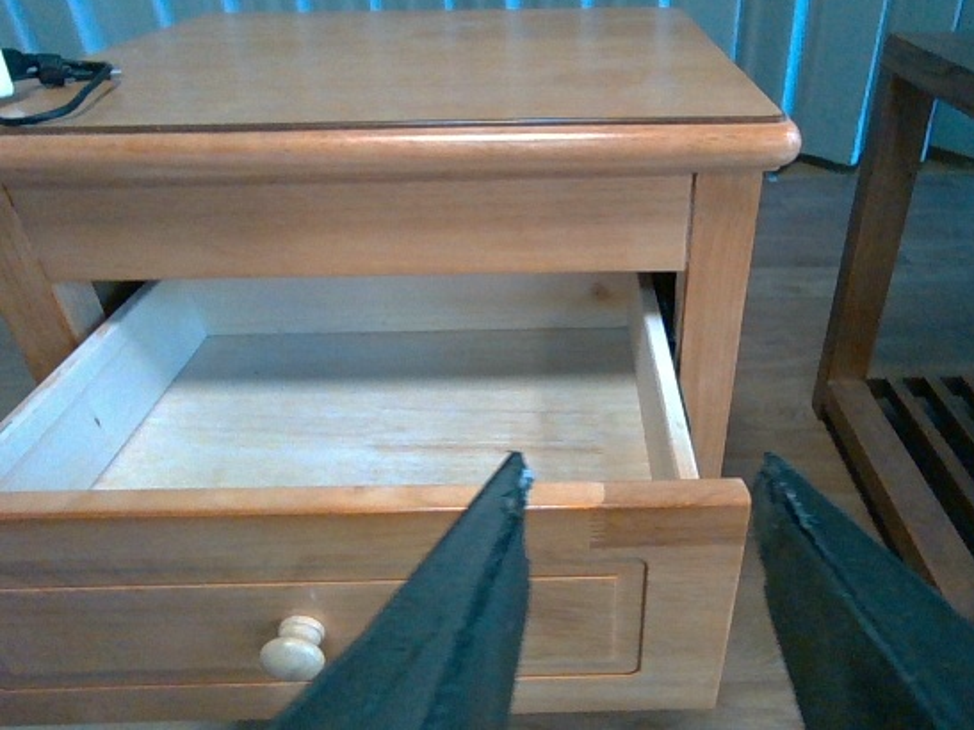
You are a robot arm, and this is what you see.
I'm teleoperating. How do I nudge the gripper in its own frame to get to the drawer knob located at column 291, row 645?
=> left by 0.122 meters / down by 0.190 meters / forward by 0.102 meters
